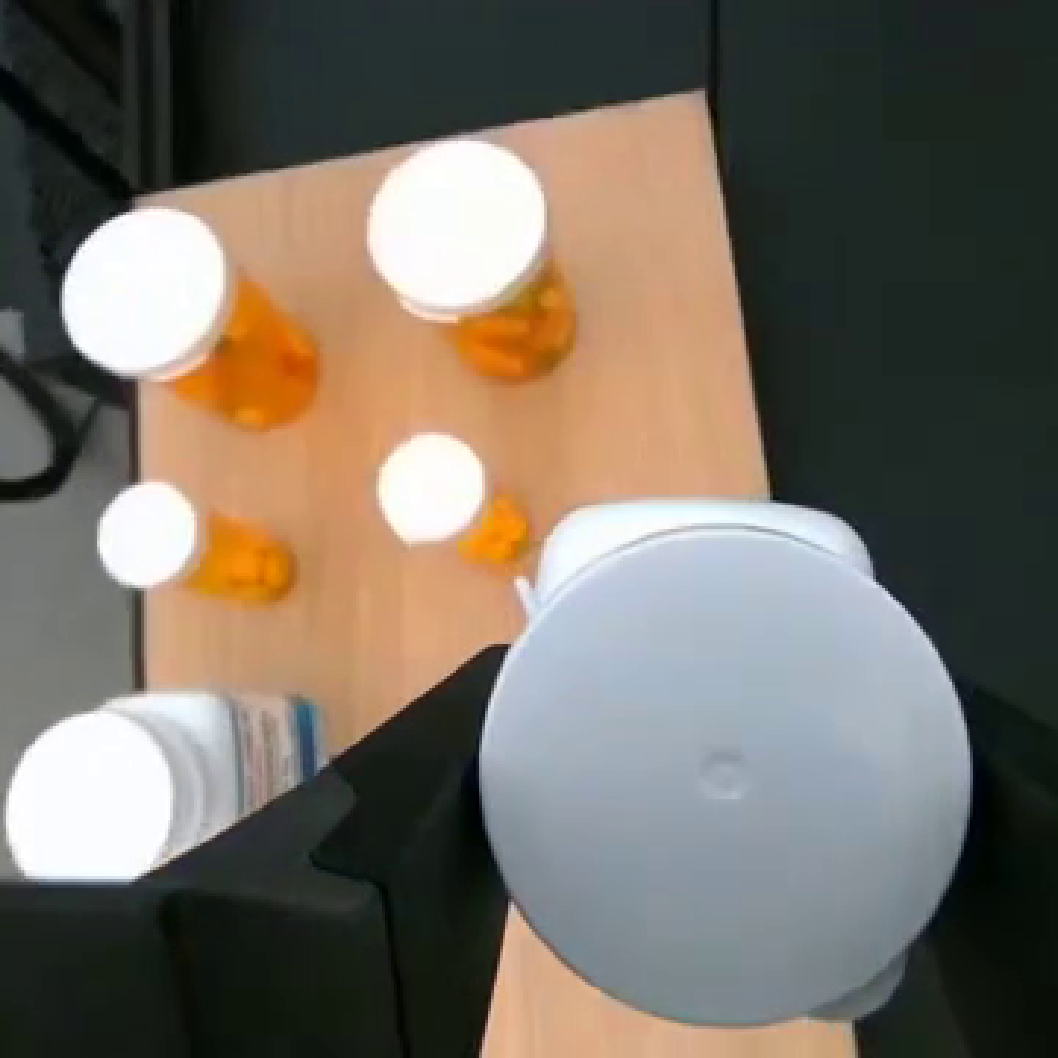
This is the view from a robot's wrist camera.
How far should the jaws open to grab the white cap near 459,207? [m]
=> 0.044 metres
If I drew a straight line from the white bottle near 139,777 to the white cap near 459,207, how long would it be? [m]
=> 0.151 metres
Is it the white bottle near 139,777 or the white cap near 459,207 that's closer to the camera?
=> The white bottle
